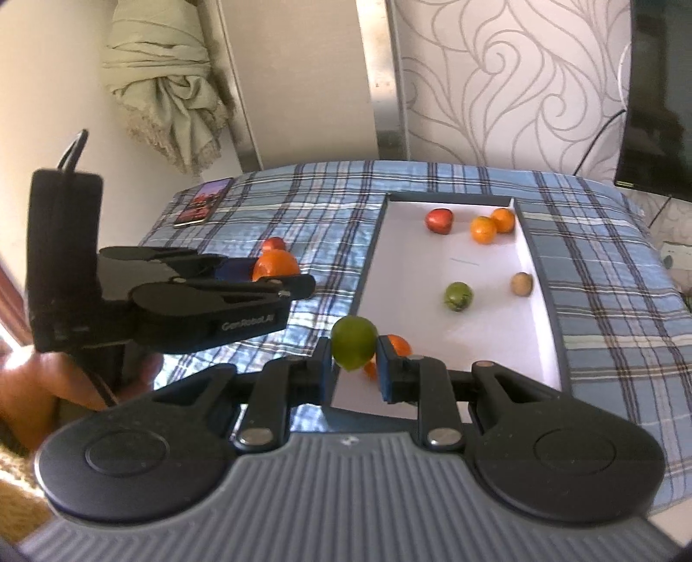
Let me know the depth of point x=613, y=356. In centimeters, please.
21.6 cm.
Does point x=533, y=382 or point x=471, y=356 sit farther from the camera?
Point x=471, y=356.
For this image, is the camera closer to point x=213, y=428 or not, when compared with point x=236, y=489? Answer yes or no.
No.
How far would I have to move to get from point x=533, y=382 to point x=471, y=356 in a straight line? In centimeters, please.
19.8 cm.
